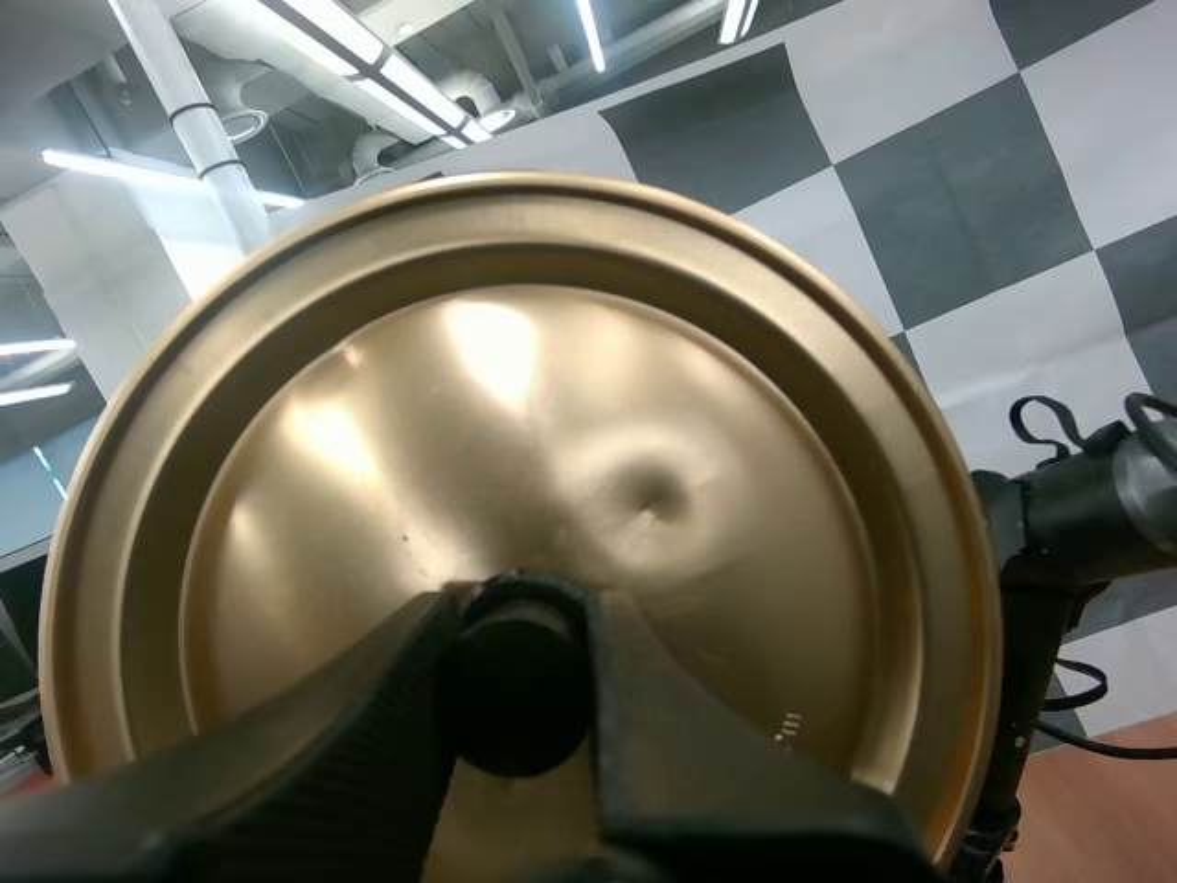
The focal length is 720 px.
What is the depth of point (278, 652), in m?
0.147
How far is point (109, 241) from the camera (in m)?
4.199
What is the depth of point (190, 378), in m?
0.142
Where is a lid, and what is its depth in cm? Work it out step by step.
Location: (574, 378)
Edges: (85, 456), (983, 536)
Apparent size = sqrt((983 - 85)**2 + (536 - 456)**2) = 902 px
Physical size ~ 17.7 cm
Distance = focal length * physical size / apparent size = 720 * 17.7 / 902 = 14.1 cm
